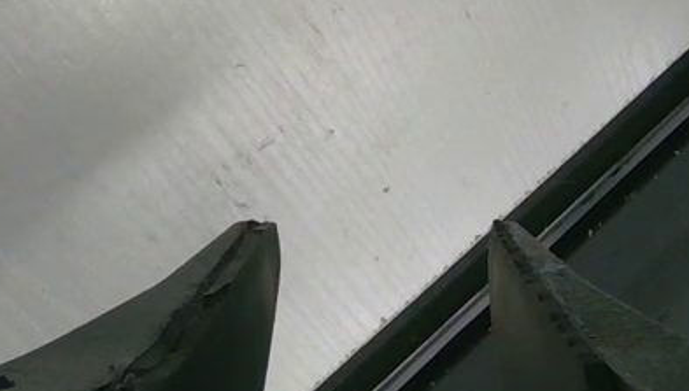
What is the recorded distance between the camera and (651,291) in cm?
32.4

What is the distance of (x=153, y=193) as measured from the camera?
8.64 inches

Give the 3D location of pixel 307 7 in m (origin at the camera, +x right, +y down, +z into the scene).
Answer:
(-0.010, -0.056, 0.223)

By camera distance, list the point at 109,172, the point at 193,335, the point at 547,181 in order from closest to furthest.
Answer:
the point at 193,335, the point at 109,172, the point at 547,181

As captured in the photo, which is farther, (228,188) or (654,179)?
(654,179)

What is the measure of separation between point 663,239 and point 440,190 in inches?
4.82

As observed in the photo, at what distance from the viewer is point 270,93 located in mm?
226

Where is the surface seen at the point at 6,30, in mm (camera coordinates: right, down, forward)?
(-84, -41, 192)

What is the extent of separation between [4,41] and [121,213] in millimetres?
55

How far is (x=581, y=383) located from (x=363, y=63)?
0.168m

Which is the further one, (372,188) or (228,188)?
(372,188)

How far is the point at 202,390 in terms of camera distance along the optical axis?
0.094 metres

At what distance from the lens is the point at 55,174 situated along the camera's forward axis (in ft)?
0.679

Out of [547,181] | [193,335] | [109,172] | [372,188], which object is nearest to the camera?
[193,335]

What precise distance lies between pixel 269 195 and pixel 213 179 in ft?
0.061

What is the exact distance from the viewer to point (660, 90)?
0.970 ft

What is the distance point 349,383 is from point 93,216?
0.107m

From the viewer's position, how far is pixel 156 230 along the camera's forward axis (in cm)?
22.3

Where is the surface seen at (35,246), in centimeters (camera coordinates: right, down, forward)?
(-8.2, 1.3, 21.0)

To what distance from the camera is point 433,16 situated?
24.1 centimetres

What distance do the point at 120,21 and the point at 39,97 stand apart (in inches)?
1.12

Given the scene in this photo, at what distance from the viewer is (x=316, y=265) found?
24.8 cm

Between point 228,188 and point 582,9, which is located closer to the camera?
point 228,188
